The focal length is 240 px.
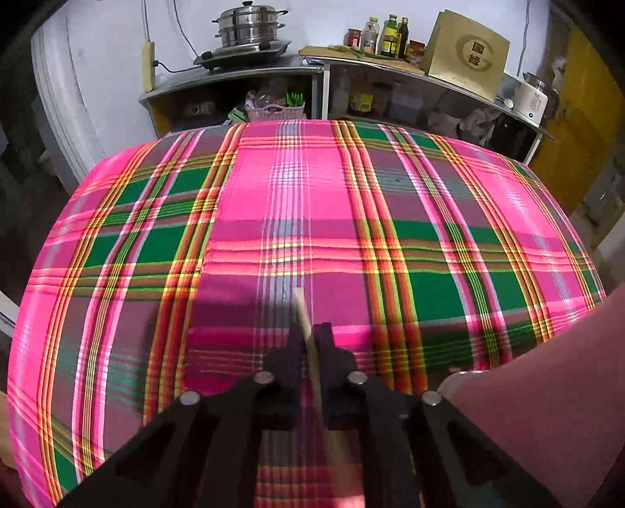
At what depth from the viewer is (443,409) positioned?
0.06 meters

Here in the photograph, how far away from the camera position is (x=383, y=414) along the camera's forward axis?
6.2 centimetres

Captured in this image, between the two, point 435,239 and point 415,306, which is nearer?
point 415,306

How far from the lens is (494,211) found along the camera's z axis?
192 millimetres

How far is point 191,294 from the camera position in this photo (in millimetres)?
137

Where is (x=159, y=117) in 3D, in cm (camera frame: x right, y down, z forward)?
(-65.9, -66.8, 75.2)

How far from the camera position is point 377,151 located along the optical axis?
0.757 feet

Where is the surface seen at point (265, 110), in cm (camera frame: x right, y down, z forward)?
(-16.3, -59.0, 74.7)

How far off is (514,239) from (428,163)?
4.99 inches

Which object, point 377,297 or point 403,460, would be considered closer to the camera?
point 403,460

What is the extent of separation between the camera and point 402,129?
27.8 cm

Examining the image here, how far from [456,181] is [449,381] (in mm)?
207

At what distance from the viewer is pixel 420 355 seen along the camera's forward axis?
12.0 cm

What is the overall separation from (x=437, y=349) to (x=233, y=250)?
0.14m

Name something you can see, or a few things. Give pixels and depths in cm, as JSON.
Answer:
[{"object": "wooden chopstick", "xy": [303, 312], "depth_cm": 13.1}, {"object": "plaid cloth", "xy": [312, 203], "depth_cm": 18.1}]

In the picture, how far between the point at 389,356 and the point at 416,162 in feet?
0.68

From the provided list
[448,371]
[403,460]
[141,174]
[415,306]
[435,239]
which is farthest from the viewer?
[141,174]

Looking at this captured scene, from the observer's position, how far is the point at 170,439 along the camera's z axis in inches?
1.84
